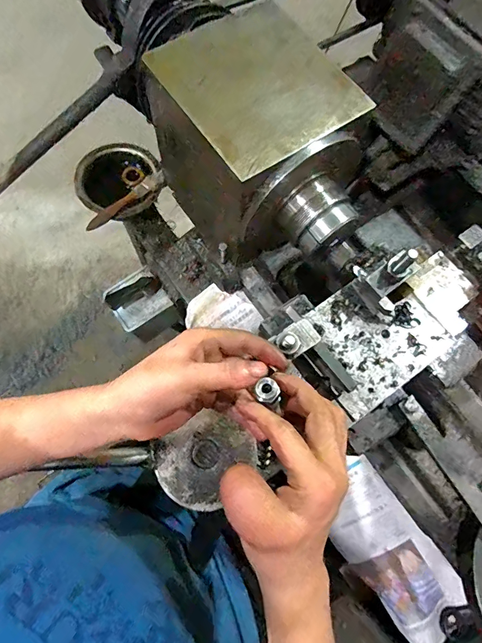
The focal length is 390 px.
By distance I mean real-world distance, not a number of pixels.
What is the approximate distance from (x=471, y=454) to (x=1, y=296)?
148.0 cm

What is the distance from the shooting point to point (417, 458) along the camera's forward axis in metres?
0.453

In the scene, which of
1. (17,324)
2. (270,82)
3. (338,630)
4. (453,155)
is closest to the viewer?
(270,82)

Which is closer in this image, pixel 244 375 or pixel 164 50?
pixel 244 375

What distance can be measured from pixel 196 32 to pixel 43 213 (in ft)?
4.055

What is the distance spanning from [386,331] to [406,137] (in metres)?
0.303

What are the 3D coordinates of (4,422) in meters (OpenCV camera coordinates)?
(-0.179, 0.076, 0.289)

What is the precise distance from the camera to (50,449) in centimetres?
29.3

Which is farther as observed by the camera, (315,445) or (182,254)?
(182,254)

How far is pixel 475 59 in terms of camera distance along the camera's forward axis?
445 millimetres

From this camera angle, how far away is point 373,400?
0.373 m

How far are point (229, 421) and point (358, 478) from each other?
0.747ft

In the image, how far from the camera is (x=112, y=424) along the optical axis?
0.273 meters

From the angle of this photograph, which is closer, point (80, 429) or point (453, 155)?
point (80, 429)

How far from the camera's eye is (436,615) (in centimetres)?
47.9

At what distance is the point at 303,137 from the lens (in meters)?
0.347

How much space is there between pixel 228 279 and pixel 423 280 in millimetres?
234

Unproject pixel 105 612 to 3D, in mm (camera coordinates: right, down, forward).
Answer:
(-92, 197, 263)

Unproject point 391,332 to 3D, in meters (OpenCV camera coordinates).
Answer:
(0.154, 0.011, 0.396)

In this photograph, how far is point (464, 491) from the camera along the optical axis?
1.298 feet

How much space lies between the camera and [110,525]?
0.382 meters

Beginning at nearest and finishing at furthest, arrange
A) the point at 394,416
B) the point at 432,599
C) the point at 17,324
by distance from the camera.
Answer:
the point at 394,416
the point at 432,599
the point at 17,324

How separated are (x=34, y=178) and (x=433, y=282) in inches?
54.08
